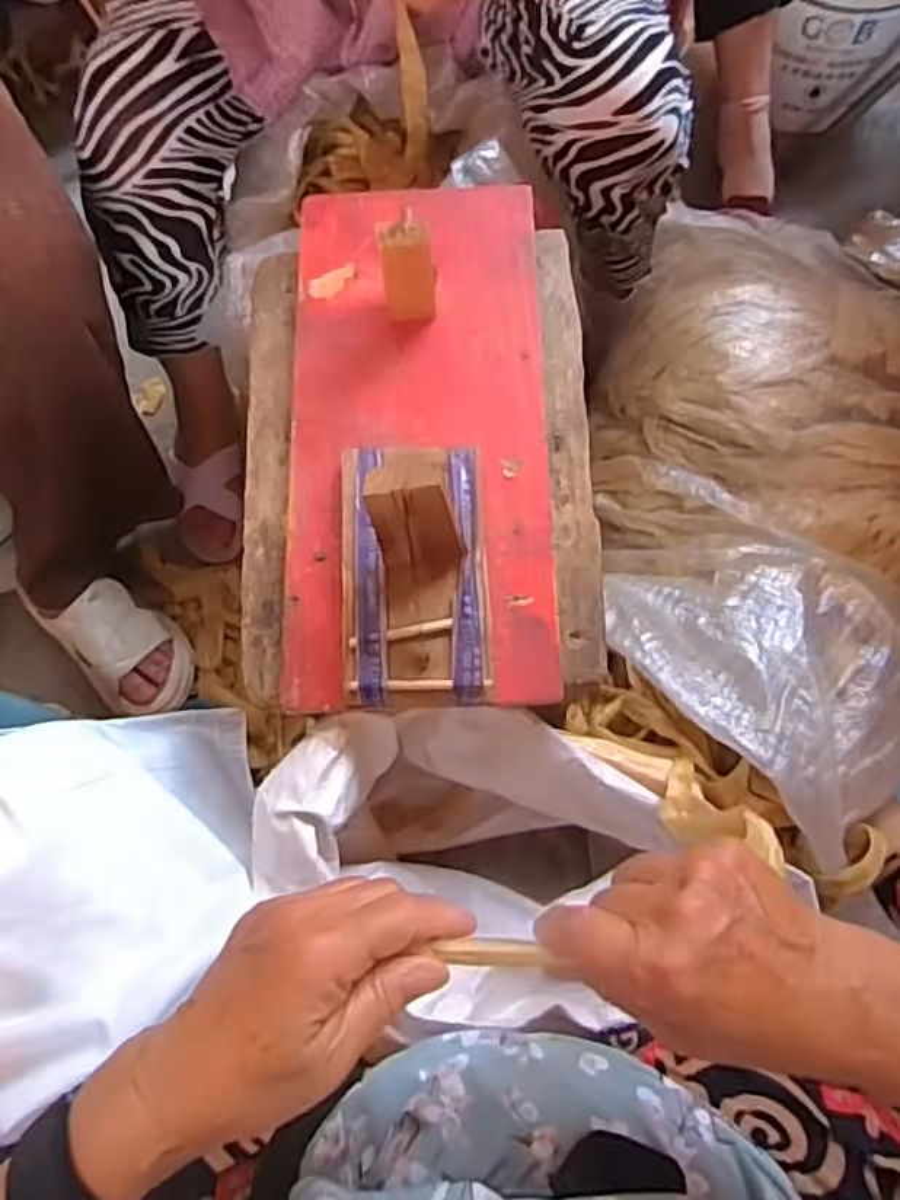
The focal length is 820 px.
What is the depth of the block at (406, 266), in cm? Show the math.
Edges: (406, 209), (419, 323)
Physical size ≈ 7.5 cm
Apparent size = √((419 - 406)² + (323 - 209)²) = 115 px
Distance = focal length × physical size / apparent size = 820 × 7.5 / 115 = 53.5 cm
